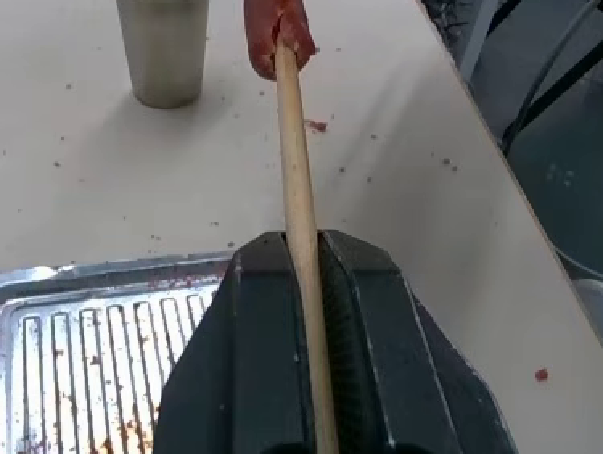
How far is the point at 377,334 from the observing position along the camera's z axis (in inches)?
2.73

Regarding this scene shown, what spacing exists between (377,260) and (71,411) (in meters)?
0.206

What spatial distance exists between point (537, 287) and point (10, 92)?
337mm

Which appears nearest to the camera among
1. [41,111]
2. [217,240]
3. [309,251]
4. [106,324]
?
[309,251]

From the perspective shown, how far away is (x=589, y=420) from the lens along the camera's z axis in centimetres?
28.1

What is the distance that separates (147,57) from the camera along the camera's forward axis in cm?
37.7

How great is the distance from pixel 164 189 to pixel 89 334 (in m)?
0.104

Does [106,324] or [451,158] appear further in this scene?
[451,158]

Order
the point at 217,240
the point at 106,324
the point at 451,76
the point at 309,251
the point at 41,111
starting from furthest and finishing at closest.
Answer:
the point at 451,76 → the point at 41,111 → the point at 217,240 → the point at 106,324 → the point at 309,251

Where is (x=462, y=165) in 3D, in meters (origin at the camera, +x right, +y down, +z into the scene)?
(0.096, -0.038, 0.391)

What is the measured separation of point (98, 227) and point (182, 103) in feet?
0.380

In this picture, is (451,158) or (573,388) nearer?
(573,388)

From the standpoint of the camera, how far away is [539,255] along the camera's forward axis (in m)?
0.346

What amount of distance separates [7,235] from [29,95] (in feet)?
0.418

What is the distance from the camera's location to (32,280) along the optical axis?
280 mm

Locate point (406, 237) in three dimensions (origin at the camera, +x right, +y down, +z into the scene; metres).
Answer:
(0.054, 0.005, 0.343)

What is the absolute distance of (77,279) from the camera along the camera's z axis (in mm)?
284

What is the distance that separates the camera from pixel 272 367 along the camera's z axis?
0.064 meters

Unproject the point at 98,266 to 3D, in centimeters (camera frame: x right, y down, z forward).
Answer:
(-9.4, 1.8, 28.9)

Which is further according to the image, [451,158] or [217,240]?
[451,158]

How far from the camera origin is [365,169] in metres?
0.379

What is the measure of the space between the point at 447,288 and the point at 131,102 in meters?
0.228

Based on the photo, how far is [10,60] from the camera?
1.391 ft
